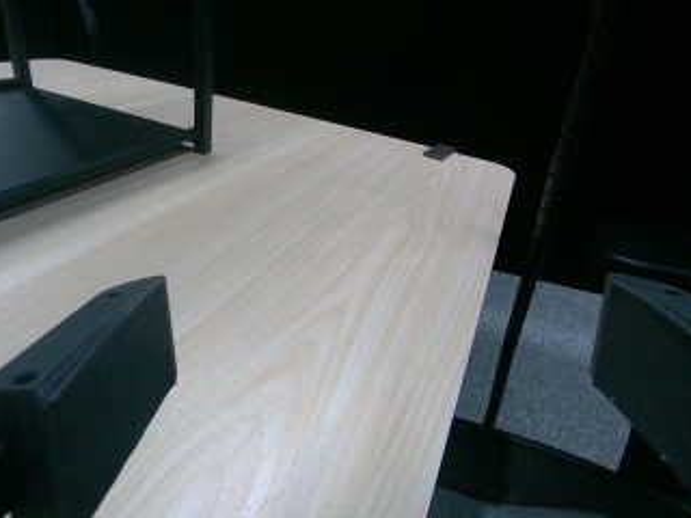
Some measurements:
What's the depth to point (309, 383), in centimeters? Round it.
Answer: 16 cm
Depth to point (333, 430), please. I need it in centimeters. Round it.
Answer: 14 cm
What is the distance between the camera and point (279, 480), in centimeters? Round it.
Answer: 12 cm
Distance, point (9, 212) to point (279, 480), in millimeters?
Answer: 198 mm
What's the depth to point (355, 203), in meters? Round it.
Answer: 0.30 m
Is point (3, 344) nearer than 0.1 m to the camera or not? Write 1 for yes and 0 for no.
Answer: 0
